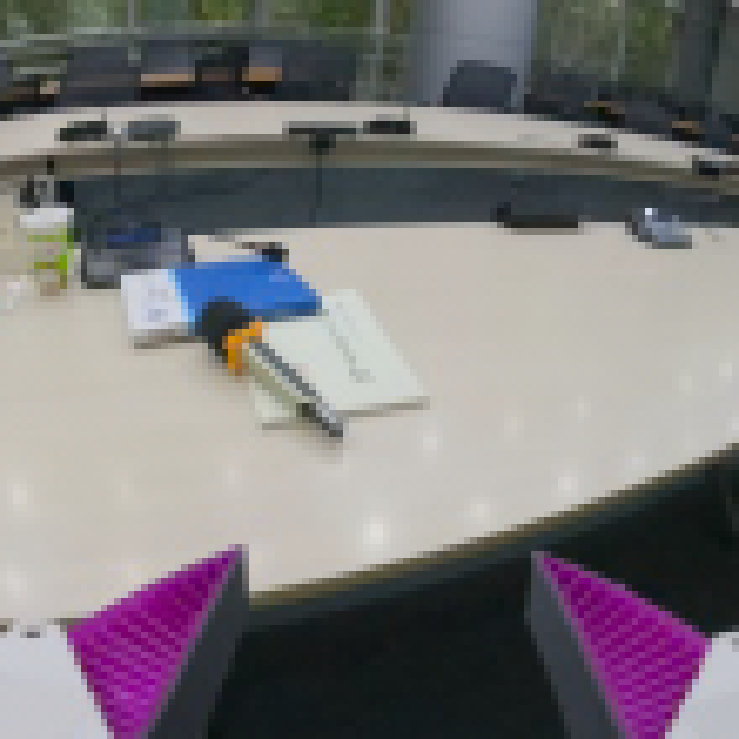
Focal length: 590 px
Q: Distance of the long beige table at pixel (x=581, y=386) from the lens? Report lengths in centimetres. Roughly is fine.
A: 82 centimeters
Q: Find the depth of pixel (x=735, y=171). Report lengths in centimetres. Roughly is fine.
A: 295 centimeters
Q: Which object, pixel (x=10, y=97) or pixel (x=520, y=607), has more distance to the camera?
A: pixel (x=10, y=97)
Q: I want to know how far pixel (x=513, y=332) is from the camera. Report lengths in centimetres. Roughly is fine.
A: 94 centimeters
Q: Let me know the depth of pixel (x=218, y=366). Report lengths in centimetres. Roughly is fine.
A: 77 centimeters
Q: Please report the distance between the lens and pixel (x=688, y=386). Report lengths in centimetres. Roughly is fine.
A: 85 centimeters
